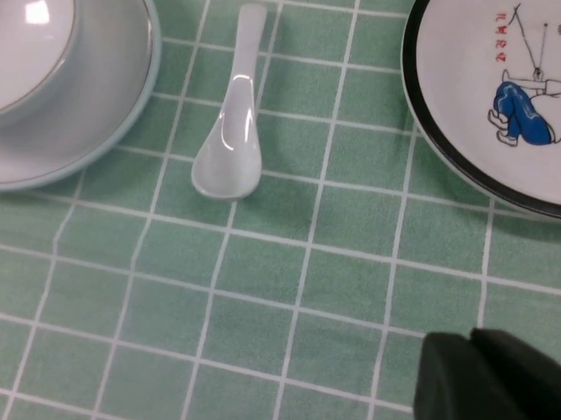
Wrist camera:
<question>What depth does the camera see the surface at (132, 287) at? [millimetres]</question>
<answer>333 millimetres</answer>
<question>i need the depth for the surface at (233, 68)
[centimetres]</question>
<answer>36.6 centimetres</answer>
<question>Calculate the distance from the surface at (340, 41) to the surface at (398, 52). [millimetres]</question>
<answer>36 millimetres</answer>
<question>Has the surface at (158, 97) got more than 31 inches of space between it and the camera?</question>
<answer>no</answer>
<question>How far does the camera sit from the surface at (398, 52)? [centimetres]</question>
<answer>37.4 centimetres</answer>
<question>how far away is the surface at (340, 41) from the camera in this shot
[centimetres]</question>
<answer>37.8 centimetres</answer>
